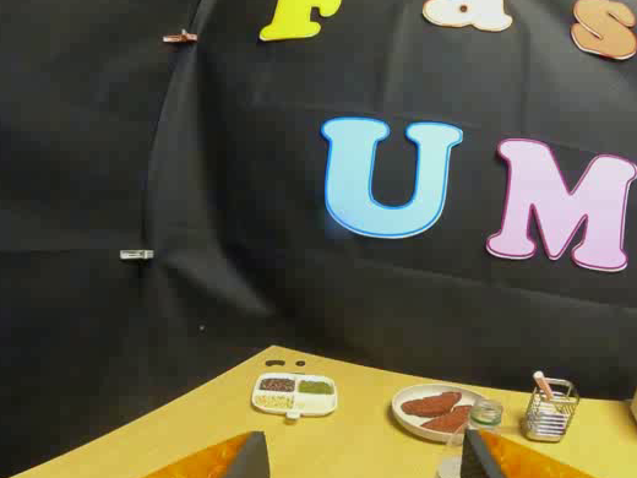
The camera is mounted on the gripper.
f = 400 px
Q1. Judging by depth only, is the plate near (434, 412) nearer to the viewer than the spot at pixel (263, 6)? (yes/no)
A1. yes

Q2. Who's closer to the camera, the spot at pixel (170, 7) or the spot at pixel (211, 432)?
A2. the spot at pixel (211, 432)

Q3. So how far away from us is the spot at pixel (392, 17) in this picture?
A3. 91.9 centimetres

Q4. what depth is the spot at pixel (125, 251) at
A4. 93.3 centimetres

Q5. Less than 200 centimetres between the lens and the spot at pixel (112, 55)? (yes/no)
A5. yes

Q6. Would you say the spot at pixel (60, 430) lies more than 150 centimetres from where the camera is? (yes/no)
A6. no

